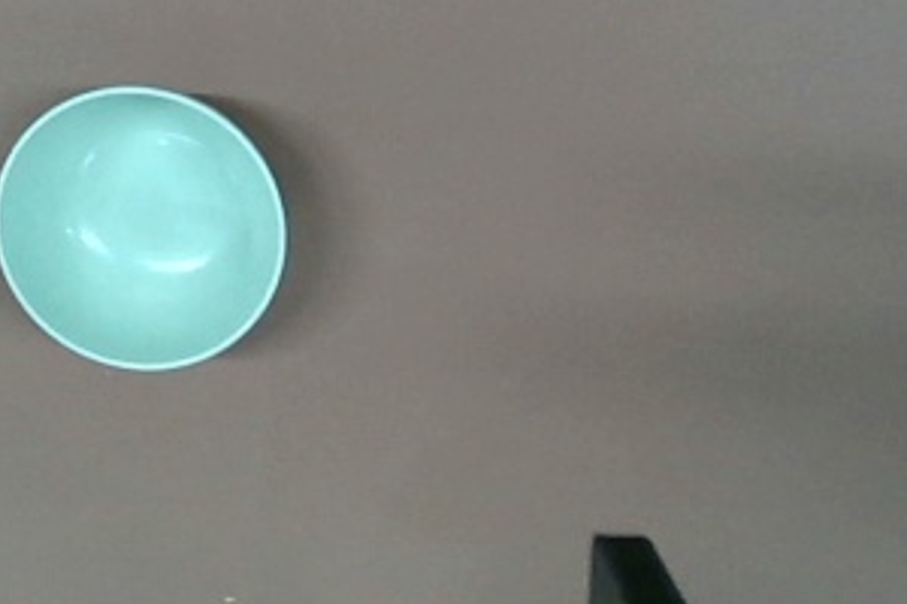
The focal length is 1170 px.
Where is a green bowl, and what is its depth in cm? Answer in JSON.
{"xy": [134, 218], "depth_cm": 58.4}
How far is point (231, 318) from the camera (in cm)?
56.2
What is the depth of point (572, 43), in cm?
55.1
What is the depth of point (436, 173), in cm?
57.1
